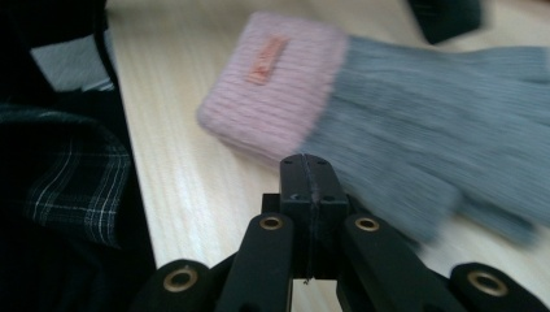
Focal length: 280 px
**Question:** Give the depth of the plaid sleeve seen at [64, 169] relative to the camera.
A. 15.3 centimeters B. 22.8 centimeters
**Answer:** B.

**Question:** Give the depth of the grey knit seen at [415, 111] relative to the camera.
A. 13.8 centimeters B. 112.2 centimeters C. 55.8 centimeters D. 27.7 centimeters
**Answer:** A.

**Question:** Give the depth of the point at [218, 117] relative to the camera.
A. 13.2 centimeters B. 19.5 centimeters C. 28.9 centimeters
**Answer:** A.

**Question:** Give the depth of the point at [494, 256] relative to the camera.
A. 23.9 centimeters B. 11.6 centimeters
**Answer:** B.

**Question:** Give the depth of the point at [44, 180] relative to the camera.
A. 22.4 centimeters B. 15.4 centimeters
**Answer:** A.

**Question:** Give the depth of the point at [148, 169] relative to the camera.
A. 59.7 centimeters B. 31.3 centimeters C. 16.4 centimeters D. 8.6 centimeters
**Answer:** C.

